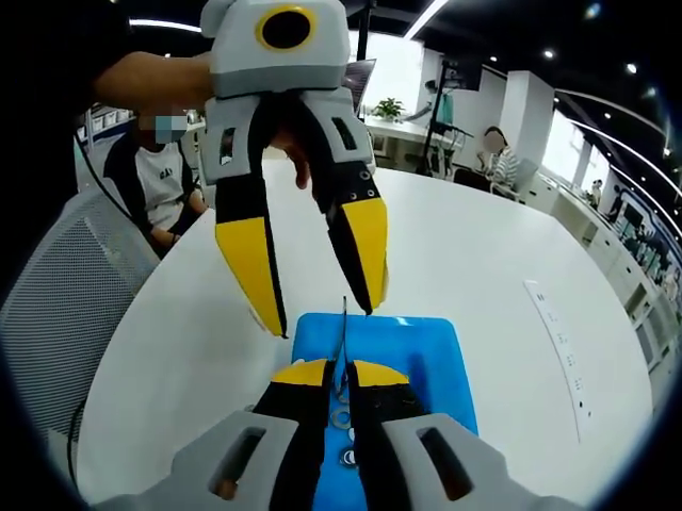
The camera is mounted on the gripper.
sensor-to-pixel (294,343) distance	5.7 in
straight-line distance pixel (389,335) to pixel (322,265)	5.3 in
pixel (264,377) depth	6.4 in
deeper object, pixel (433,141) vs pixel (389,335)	pixel (433,141)
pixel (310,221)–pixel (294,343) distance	9.5 in
